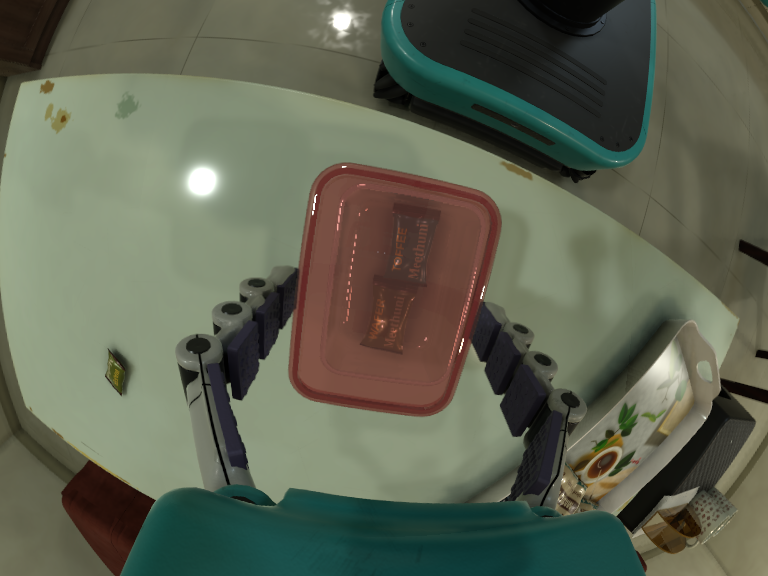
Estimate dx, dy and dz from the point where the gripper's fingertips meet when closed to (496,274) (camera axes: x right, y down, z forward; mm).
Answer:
(83, -23, 80)

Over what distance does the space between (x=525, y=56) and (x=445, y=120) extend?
0.192 m

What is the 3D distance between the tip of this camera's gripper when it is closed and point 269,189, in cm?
13.3

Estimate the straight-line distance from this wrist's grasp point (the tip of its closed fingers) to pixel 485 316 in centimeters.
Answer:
4.7

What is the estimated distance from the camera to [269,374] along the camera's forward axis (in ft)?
0.813

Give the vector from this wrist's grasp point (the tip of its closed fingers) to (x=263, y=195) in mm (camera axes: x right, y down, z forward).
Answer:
(-89, -79, 61)

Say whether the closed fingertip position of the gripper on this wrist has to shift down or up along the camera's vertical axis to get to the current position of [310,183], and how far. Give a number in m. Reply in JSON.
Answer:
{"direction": "up", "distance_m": 0.086}

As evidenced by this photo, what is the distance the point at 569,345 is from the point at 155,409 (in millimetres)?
419

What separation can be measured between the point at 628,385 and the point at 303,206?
0.332m

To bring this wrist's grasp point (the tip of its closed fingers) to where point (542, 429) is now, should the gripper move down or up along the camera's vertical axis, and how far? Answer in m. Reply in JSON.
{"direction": "down", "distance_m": 0.032}

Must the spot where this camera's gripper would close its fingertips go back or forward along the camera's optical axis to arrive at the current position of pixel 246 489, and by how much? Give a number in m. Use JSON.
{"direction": "back", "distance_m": 0.102}

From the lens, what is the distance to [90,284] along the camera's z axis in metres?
0.223

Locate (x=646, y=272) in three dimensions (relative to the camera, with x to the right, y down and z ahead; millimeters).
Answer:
(253, -15, 232)

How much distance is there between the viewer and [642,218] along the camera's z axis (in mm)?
631

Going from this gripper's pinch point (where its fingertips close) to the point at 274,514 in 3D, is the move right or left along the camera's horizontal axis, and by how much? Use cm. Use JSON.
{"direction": "left", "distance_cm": 1.7}

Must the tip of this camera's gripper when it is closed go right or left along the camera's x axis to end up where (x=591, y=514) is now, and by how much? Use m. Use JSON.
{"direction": "right", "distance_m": 0.036}

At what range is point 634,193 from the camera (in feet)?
2.013

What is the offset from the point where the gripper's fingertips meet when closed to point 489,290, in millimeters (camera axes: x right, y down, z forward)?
(78, -11, 83)

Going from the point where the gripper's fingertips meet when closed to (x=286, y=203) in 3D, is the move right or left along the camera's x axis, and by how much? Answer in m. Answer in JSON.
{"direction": "left", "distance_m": 0.071}

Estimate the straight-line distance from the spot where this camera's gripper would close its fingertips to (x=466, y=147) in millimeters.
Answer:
137
